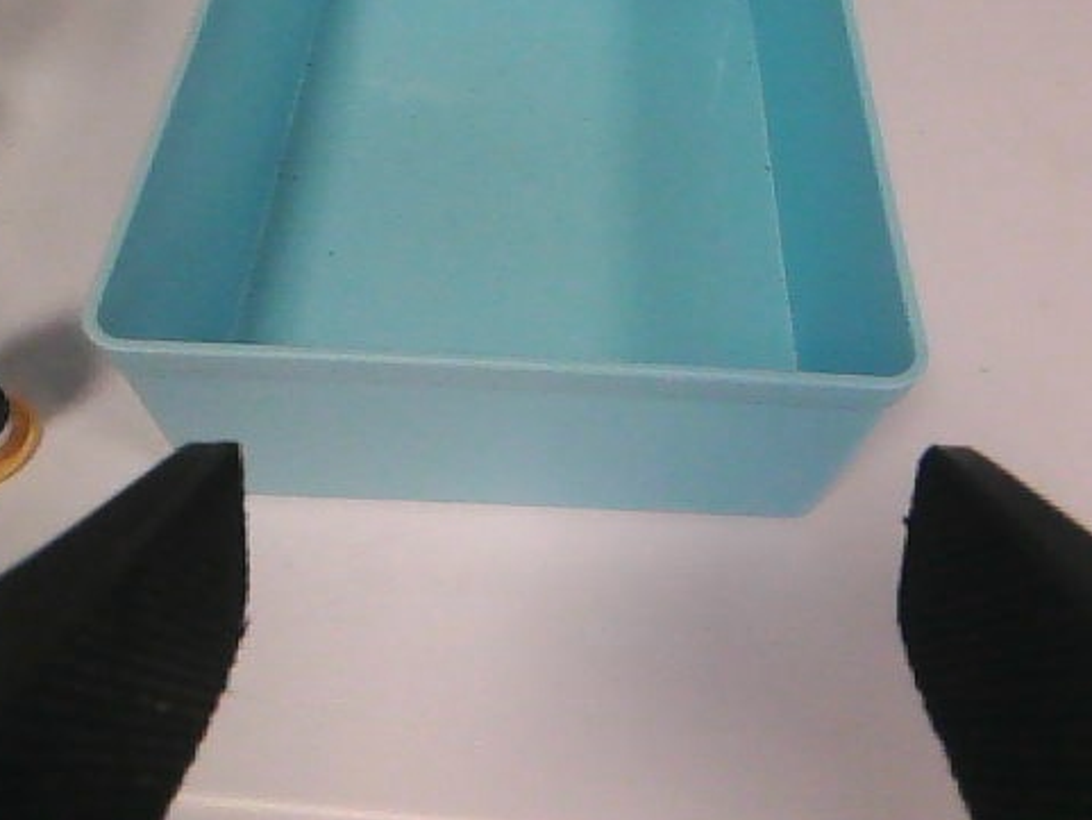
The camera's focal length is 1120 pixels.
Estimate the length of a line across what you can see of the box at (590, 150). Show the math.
Physical span ≈ 23.6 cm
Edge pixels: (165, 123), (881, 169)
Apparent span = √((881 - 165)² + (169 - 123)²) = 717 px
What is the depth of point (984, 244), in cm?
48.5
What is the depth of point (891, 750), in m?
0.356
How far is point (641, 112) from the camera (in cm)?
52.2
